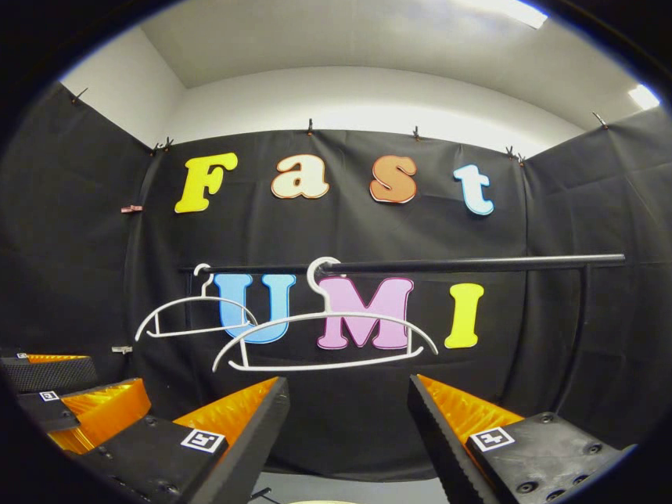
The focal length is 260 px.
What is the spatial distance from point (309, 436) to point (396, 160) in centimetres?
136.6

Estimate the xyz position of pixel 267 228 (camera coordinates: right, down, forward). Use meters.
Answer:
(-0.256, -0.104, 0.918)

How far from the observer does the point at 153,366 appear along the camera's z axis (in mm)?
788

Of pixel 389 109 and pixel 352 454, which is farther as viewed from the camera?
pixel 389 109

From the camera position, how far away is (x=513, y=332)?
87.7 cm

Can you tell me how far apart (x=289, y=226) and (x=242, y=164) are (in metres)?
0.40

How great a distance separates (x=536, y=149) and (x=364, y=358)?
5.719ft

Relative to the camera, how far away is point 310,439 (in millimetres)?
761

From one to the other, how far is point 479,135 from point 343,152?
807 millimetres

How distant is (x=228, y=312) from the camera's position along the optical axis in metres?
0.86

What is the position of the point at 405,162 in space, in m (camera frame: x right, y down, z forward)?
(0.292, -0.439, 0.984)

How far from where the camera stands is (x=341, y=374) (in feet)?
2.71

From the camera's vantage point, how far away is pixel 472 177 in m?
0.98

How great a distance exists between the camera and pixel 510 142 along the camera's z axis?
110.7 cm

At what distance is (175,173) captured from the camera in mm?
948

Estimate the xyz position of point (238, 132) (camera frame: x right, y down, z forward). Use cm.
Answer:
(-48.6, -68.0, 105.7)

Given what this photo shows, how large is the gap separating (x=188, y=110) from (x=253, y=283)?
1.32 m

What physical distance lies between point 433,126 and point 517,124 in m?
0.79

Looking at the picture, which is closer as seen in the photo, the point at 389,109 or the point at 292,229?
the point at 292,229

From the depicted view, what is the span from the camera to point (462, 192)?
3.185ft
